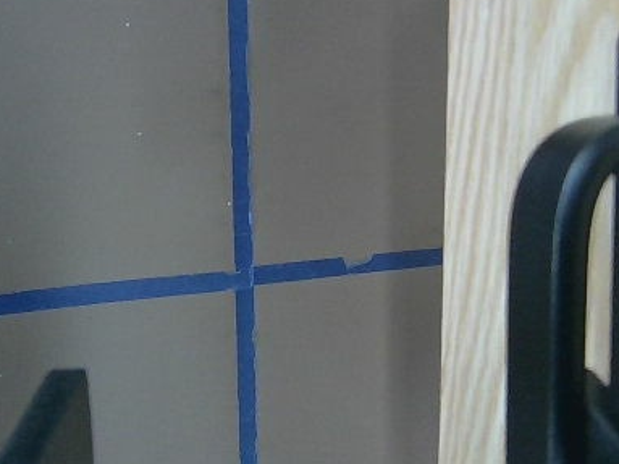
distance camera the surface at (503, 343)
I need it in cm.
22.7 cm
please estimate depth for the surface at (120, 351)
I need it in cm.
35.8 cm
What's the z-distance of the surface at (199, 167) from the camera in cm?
35.4 cm
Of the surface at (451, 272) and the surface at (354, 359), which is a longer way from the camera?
the surface at (354, 359)
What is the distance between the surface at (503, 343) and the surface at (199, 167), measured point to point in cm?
17.9 cm
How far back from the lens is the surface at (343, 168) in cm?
38.2 cm
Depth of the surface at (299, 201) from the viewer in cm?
37.7 cm
